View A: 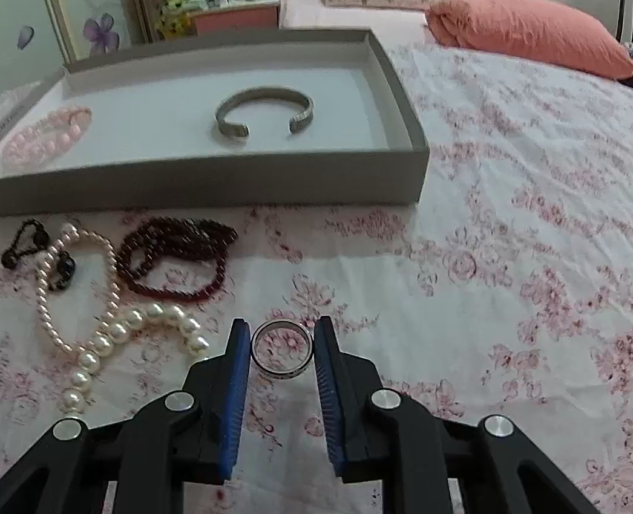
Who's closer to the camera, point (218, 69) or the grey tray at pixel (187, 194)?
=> grey tray at pixel (187, 194)
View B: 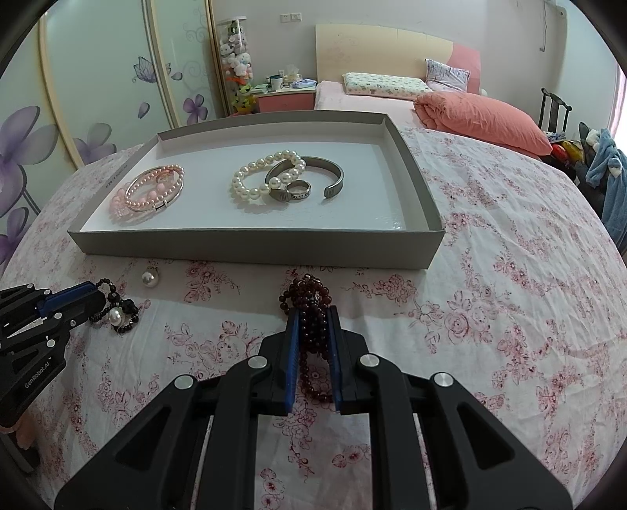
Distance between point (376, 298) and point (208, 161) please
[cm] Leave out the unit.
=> 23.8
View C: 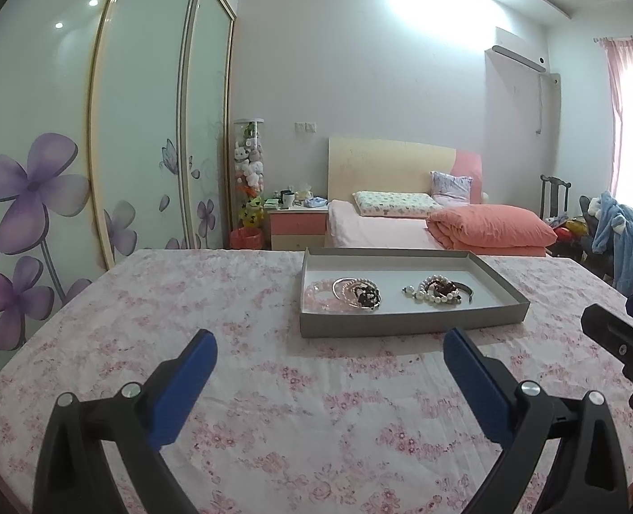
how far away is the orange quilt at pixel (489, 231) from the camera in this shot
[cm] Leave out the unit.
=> 118.7
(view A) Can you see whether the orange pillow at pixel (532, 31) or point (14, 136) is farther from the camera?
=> orange pillow at pixel (532, 31)
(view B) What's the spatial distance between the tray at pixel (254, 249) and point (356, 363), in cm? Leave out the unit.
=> 9.0
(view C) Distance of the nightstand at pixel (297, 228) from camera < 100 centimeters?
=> No
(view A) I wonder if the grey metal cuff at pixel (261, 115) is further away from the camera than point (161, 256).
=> Yes
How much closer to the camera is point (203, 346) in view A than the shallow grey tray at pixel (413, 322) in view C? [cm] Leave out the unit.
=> 16.4
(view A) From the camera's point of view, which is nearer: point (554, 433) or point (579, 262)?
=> point (554, 433)
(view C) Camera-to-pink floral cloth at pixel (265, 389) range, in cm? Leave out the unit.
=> 23.7
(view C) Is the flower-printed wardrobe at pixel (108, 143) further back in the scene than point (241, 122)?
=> No
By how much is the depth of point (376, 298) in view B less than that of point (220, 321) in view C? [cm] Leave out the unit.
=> 20.1
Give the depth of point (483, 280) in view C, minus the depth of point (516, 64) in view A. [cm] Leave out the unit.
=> 8.6
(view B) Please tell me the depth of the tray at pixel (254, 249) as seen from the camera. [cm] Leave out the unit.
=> 13.9
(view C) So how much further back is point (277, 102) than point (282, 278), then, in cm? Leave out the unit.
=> 161.5
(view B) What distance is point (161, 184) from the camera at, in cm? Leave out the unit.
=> 21.1
